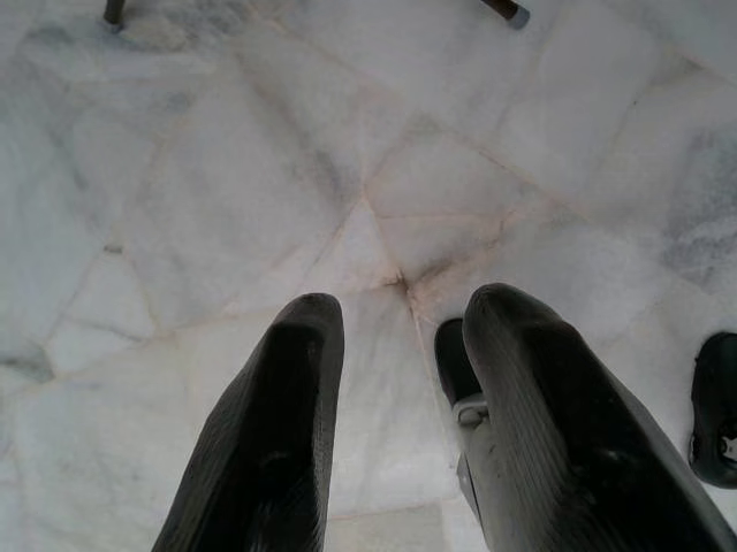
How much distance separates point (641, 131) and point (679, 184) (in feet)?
0.294

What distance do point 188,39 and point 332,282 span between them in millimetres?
457

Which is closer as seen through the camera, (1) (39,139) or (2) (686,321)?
(2) (686,321)

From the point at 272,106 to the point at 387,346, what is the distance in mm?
406

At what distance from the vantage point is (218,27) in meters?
0.736

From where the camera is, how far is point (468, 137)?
678 millimetres

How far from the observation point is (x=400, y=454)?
2.227 ft

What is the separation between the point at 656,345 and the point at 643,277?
9.5 cm

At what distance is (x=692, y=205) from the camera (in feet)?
2.106

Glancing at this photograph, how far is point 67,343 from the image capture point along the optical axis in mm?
765

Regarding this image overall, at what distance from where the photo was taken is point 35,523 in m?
0.772

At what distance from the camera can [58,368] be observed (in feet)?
2.515

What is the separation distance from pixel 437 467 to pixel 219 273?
43.3 centimetres

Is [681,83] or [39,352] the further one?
[39,352]

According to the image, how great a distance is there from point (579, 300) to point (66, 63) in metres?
0.921

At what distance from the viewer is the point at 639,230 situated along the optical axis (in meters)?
0.650

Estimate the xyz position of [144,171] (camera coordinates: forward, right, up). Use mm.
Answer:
(753, -369, 177)

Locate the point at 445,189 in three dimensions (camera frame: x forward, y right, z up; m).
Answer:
(0.680, 0.103, 0.133)

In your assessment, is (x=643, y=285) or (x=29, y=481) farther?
(x=29, y=481)

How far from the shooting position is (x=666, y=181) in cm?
64.6

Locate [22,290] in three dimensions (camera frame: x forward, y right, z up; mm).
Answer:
(783, -588, -14)
